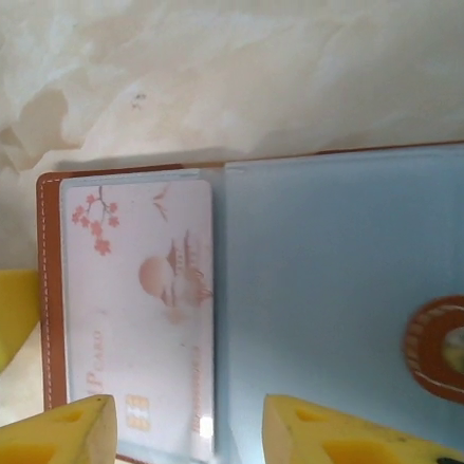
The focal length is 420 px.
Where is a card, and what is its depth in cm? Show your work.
Position in the image: (138, 316)
Edge pixels: (139, 172), (140, 461)
Span in the image = √((140 − 139)² + (461 − 172)²) = 289 px
Actual span ≈ 9.5 cm
Distance = focal length × actual span / span in the image = 420 × 9.5 / 289 = 13.8 cm
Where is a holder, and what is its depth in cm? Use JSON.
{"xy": [48, 316], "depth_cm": 15.2}
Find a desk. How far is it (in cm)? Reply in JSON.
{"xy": [272, 74], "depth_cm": 12.0}
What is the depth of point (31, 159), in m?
0.167
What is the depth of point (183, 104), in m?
0.134
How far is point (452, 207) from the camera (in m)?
0.091
